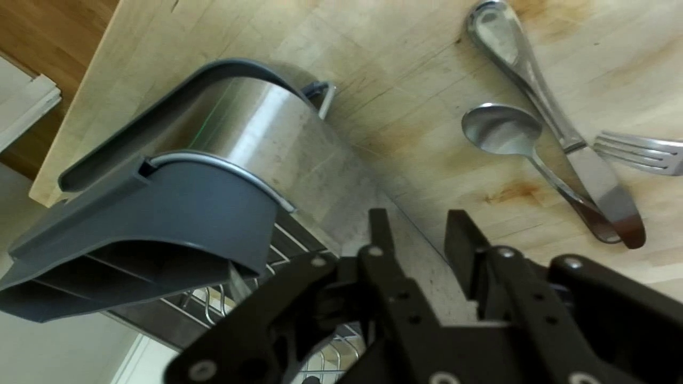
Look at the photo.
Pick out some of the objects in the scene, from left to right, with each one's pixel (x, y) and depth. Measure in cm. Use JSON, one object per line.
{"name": "gray plastic utensil holder", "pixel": [140, 232], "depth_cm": 16.5}
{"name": "metal dish rack", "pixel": [195, 311], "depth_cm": 48.4}
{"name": "metal spoon", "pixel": [493, 128], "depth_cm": 25.1}
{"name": "metal butter knife", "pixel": [493, 25], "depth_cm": 21.9}
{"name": "metal fork", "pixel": [657, 156], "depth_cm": 25.5}

